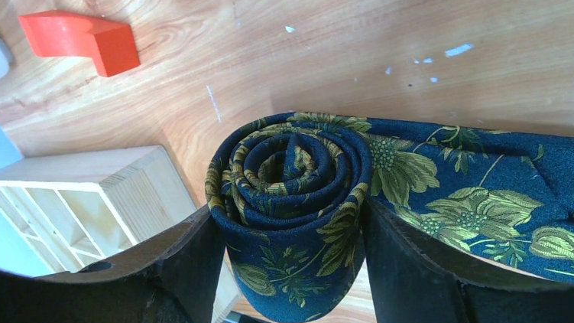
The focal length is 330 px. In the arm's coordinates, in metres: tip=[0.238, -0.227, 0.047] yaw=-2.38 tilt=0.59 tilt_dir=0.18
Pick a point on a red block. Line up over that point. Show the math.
Red block: at (64, 33)
Going straight down, the gripper lands at: (295, 204)
Error right in the image ≈ -0.181 m
Error up in the image ≈ 0.049 m
Image right, in the arm's axes = (cos(yaw), sin(yaw)) = (cos(-2.38), sin(-2.38)) = (-0.724, -0.690)
Image up, in the arm's axes = (-sin(yaw), cos(yaw)) = (0.690, -0.724)
Move = error right × image right + error up × image up = -0.181 × (-0.724, -0.690) + 0.049 × (0.690, -0.724) = (0.165, 0.089) m
Target = tip + move = (0.238, -0.227) + (0.165, 0.089) = (0.403, -0.138) m
Distance to move = √(0.165² + 0.089²) = 0.187 m
Lined up before the move (within 0.02 m)? 0.187 ≥ 0.02, so no
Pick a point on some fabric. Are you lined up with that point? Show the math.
Fabric: at (507, 193)
Going straight down, the gripper lands at: (295, 204)
Error right in the image ≈ 0.078 m
Error up in the image ≈ 0.022 m
Image right, in the arm's axes = (cos(yaw), sin(yaw)) = (cos(-2.38), sin(-2.38)) = (-0.724, -0.690)
Image up, in the arm's axes = (-sin(yaw), cos(yaw)) = (0.690, -0.724)
Move = error right × image right + error up × image up = 0.078 × (-0.724, -0.690) + 0.022 × (0.690, -0.724) = (-0.041, -0.070) m
Target = tip + move = (0.238, -0.227) + (-0.041, -0.070) = (0.197, -0.297) m
Distance to move = √((-0.041)² + (-0.070)²) = 0.081 m
Lined up (within 0.02 m)? 0.081 ≥ 0.02, so no
